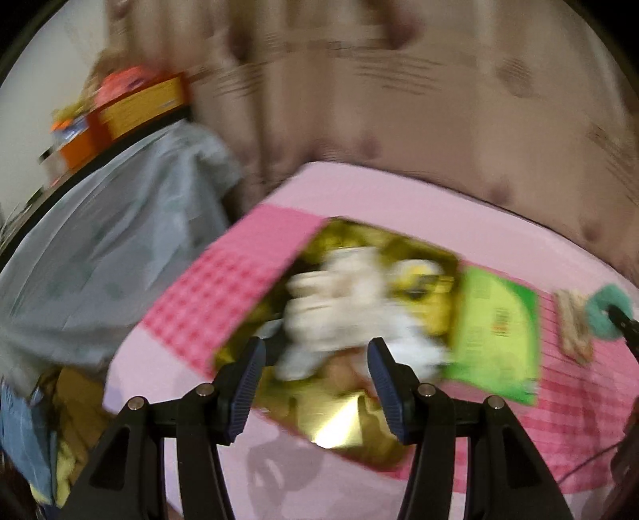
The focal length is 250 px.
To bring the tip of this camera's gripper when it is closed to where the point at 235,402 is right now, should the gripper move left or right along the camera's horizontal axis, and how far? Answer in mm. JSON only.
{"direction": "left", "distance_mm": 27}

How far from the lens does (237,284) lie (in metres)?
0.309

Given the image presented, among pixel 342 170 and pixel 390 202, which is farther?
pixel 342 170

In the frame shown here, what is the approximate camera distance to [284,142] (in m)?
0.480

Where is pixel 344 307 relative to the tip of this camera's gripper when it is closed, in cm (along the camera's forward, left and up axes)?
(5.8, -2.3, 1.0)

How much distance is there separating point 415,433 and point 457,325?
15.7 cm

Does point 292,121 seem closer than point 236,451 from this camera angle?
No

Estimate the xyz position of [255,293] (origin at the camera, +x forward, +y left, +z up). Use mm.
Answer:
(298, 75, -22)

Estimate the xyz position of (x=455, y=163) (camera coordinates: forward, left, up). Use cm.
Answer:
(39.5, -28.0, 22.3)

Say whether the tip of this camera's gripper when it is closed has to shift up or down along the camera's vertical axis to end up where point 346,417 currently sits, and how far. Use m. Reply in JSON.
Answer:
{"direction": "down", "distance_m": 0.092}

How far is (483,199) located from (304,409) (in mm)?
501

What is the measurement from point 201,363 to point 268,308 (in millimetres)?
104

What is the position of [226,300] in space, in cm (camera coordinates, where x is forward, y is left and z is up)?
(29.3, 11.2, -3.1)

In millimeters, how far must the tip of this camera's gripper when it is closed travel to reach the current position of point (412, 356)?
81

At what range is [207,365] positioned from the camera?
0.235 meters

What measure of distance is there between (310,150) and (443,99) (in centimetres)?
35.2

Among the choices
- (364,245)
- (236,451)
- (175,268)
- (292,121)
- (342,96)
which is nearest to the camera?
(236,451)

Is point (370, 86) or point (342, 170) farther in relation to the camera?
point (342, 170)

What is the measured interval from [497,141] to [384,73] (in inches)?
9.84

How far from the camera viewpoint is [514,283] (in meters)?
0.199

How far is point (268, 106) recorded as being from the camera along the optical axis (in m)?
0.414

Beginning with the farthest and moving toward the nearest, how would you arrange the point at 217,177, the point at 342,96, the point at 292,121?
the point at 217,177, the point at 292,121, the point at 342,96

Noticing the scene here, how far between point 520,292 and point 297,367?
0.239m

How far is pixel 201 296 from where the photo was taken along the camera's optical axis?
298 mm

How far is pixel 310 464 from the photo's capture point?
166 millimetres

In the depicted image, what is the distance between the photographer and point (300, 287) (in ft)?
0.662

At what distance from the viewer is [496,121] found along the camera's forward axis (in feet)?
0.947
